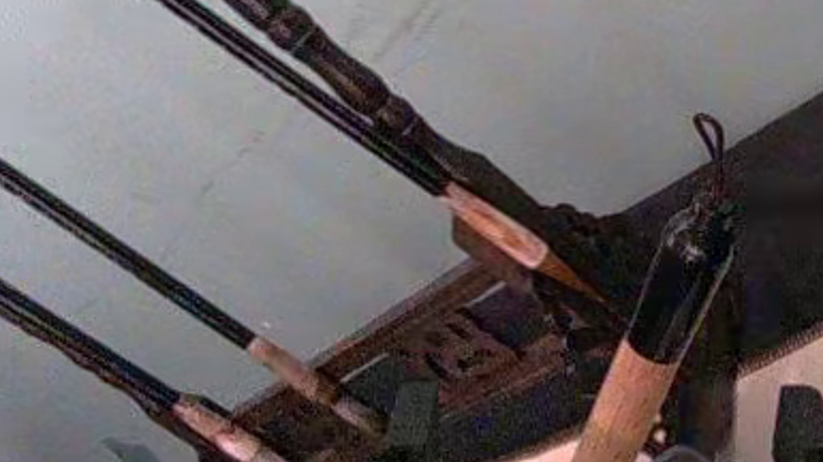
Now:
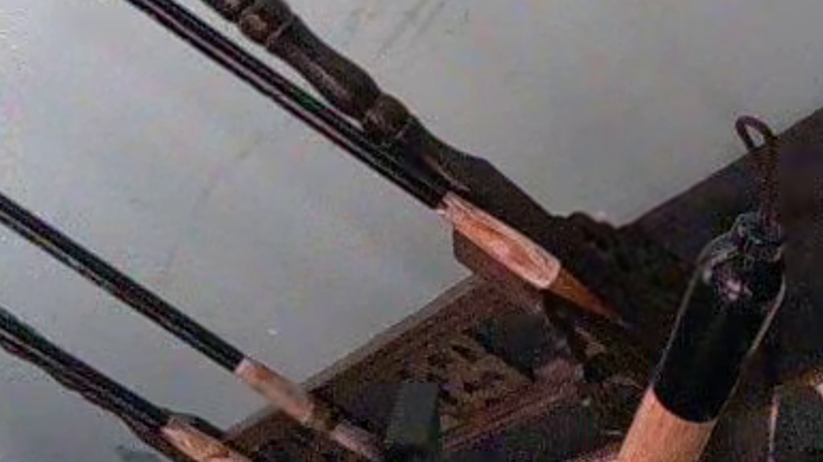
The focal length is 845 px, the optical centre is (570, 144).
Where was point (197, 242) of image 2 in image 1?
[197, 237]
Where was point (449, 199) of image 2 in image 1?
[451, 189]
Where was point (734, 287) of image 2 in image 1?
[692, 251]
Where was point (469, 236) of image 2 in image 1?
[467, 221]
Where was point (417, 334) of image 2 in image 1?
[416, 314]
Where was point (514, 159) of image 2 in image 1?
[502, 158]
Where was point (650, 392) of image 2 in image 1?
[623, 341]
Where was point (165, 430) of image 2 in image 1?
[177, 408]
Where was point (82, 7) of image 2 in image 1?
[95, 12]
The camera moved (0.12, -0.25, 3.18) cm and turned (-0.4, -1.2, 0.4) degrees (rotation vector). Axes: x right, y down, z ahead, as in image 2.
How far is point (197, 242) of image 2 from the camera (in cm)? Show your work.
In image 1: (197, 237)
Lens distortion: small
Without the rotation = (197, 237) rotated by (0.4, 1.2, -0.4) degrees = (219, 233)
Disparity in x = 219 - 197 = 22 px
Pixels from centre = 219 - 570 = -351 px
Depth = (focal length * move right - pixels from centre * move ahead) / disparity = (845 * 0.12 - (-351) * 3.18) / 22 = (101.4 - (-1116.18)) / 22 = 1217.58 / 22 = 55.3 cm
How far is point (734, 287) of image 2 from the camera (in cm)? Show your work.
In image 1: (692, 251)
Lens distortion: small
Without the rotation = (692, 251) rotated by (0.4, 1.2, -0.4) degrees = (711, 244)
Disparity in y = 244 - 287 = -43 px
Pixels from centre = 244 - 144 = 100 px
Depth = (focal length * move down - pixels from centre * move ahead) / disparity = (845 * (-0.25) - 100 * 3.18) / (-43) = (-211.25 - 318) / (-43) = -529.25 / (-43) = 12.3 cm
